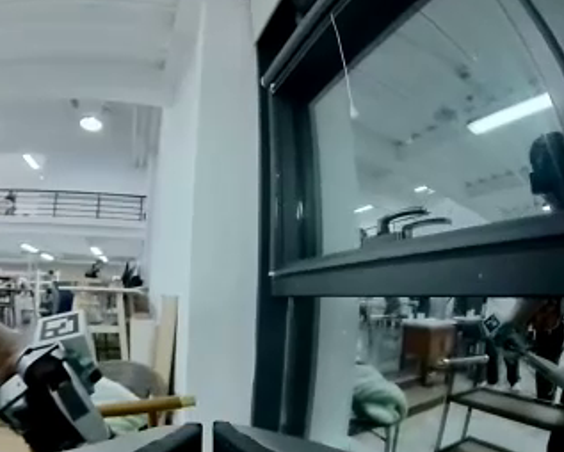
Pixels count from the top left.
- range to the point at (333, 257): 698 millimeters.
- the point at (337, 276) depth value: 670 millimeters.
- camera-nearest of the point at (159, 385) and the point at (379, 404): The point at (159, 385).
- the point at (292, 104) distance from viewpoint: 1140 millimeters.
